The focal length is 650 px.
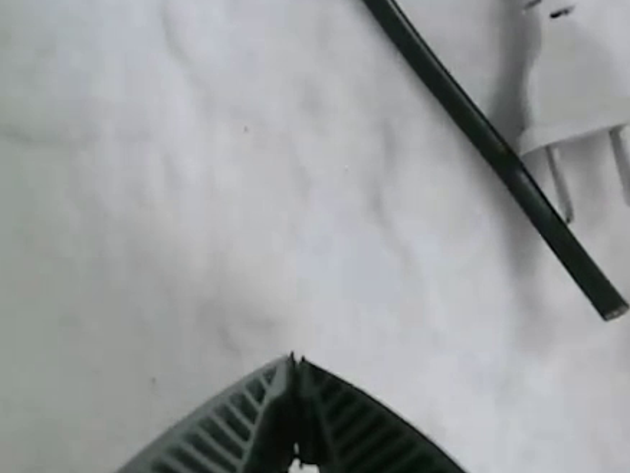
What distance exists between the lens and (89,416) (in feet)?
0.509

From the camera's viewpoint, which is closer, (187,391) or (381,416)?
(381,416)

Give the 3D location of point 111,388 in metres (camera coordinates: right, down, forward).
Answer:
(-0.048, 0.036, 0.153)

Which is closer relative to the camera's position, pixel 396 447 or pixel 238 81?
pixel 396 447

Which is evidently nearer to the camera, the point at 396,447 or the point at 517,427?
the point at 396,447

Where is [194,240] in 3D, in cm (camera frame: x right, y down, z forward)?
(-2.7, 0.1, 14.6)

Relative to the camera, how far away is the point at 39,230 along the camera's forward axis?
0.152 meters

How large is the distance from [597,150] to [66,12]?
0.382 ft

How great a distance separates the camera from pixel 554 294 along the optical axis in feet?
0.441

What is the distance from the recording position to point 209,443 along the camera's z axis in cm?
10.1

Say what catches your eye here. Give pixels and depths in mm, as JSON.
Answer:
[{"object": "white plug", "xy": [574, 91], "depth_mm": 125}]

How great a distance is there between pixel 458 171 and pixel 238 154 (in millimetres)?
47

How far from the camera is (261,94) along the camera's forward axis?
0.141 metres

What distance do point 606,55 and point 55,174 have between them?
12.0cm

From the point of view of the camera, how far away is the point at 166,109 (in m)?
0.144

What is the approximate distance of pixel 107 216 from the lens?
0.490 ft

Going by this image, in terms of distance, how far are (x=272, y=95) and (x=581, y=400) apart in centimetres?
9.2

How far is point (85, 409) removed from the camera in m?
0.155
